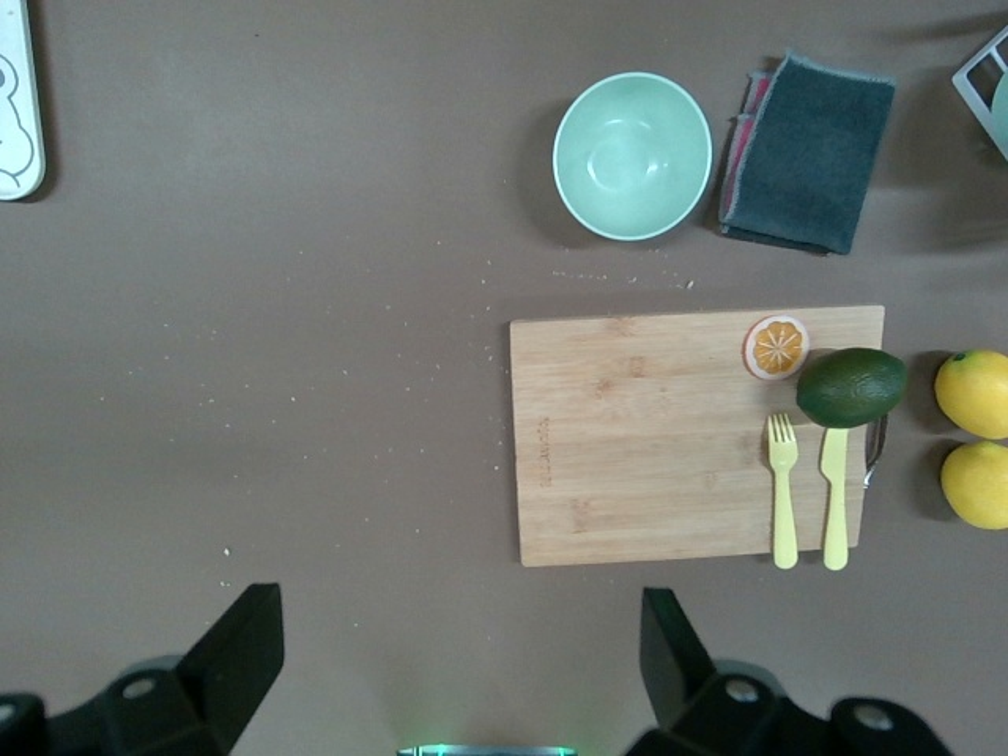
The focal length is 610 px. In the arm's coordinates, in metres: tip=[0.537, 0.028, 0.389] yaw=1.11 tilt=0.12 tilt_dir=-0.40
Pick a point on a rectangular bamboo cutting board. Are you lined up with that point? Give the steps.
Rectangular bamboo cutting board: pixel (663, 441)
Where the gripper would land: (487, 346)
Error right in the image ≈ 0.159 m
Error up in the image ≈ -0.089 m
Image right, in the arm's axes = (cos(yaw), sin(yaw)) = (cos(1.11), sin(1.11)) = (0.445, 0.896)
Image up, in the arm's axes = (-sin(yaw), cos(yaw)) = (-0.896, 0.445)
Move = error right * image right + error up * image up = 0.159 * (0.445, 0.896) + (-0.089) * (-0.896, 0.445) = (0.150, 0.103) m
Goal = tip + move = (0.537, 0.028) + (0.150, 0.103) = (0.687, 0.131) m
Distance to move = sqrt(0.150^2 + 0.103^2) = 0.182 m
Lined up (within 0.02 m)? 0.182 >= 0.02, so no
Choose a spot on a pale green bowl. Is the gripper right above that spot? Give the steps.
Pale green bowl: pixel (630, 155)
Where the gripper would land: (487, 346)
Error right in the image ≈ 0.121 m
Error up in the image ≈ 0.159 m
Image right, in the arm's axes = (cos(yaw), sin(yaw)) = (cos(1.11), sin(1.11)) = (0.445, 0.896)
Image up, in the arm's axes = (-sin(yaw), cos(yaw)) = (-0.896, 0.445)
Move = error right * image right + error up * image up = 0.121 * (0.445, 0.896) + 0.159 * (-0.896, 0.445) = (-0.089, 0.179) m
Goal = tip + move = (0.537, 0.028) + (-0.089, 0.179) = (0.448, 0.207) m
Distance to move = sqrt((-0.089)^2 + 0.179^2) = 0.200 m
Lined up (within 0.02 m)? 0.200 >= 0.02, so no
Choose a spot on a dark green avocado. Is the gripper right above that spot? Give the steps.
Dark green avocado: pixel (849, 386)
Where the gripper would land: (487, 346)
Error right in the image ≈ 0.292 m
Error up in the image ≈ -0.025 m
Image right, in the arm's axes = (cos(yaw), sin(yaw)) = (cos(1.11), sin(1.11)) = (0.445, 0.896)
Image up, in the arm's axes = (-sin(yaw), cos(yaw)) = (-0.896, 0.445)
Move = error right * image right + error up * image up = 0.292 * (0.445, 0.896) + (-0.025) * (-0.896, 0.445) = (0.152, 0.251) m
Goal = tip + move = (0.537, 0.028) + (0.152, 0.251) = (0.689, 0.279) m
Distance to move = sqrt(0.152^2 + 0.251^2) = 0.293 m
Lined up (within 0.02 m)? 0.293 >= 0.02, so no
